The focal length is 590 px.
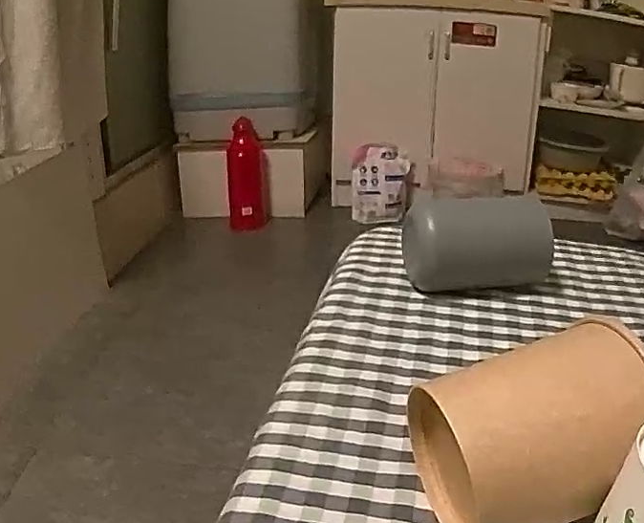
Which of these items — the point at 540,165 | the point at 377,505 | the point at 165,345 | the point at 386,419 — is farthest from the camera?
the point at 540,165

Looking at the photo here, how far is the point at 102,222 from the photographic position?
5.430 feet

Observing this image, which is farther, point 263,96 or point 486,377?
point 263,96

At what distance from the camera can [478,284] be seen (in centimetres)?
42.8

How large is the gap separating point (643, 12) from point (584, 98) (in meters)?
0.523

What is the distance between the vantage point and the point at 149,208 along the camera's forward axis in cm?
195.0

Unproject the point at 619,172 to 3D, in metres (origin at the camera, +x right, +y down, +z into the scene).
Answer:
(1.131, -0.390, 2.072)

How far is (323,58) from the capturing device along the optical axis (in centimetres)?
211.9

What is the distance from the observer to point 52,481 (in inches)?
37.10

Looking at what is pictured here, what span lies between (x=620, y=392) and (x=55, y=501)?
985 mm

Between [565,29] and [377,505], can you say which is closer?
[377,505]

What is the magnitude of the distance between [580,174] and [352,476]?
2.047 metres

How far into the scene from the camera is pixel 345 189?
2163 millimetres

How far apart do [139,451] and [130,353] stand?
360mm

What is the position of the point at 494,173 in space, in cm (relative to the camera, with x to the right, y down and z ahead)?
(53.8, -29.3, 181.5)

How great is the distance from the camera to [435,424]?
0.239m

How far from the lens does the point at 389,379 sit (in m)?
0.338

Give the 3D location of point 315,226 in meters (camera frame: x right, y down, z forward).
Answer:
(-0.023, -0.121, 2.017)

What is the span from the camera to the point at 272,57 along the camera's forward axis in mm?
1895

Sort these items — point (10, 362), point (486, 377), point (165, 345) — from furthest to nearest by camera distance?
point (165, 345), point (10, 362), point (486, 377)

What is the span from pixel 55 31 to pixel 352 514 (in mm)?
1280

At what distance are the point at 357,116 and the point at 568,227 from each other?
0.843m
